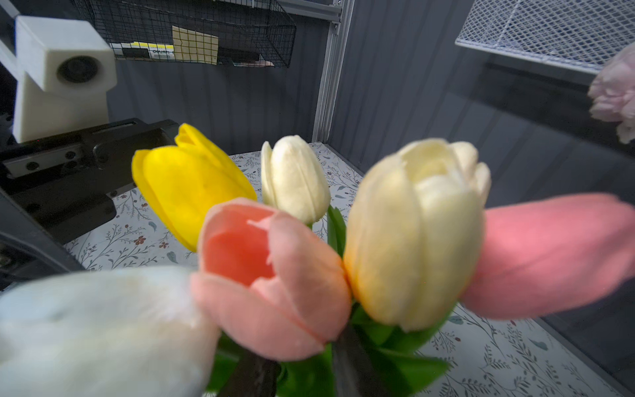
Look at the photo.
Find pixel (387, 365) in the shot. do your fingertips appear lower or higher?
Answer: higher
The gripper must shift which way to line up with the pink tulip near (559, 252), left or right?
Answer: right
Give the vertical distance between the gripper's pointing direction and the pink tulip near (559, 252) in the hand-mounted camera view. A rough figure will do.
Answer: 50 millimetres up
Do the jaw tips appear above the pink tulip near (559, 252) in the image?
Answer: no
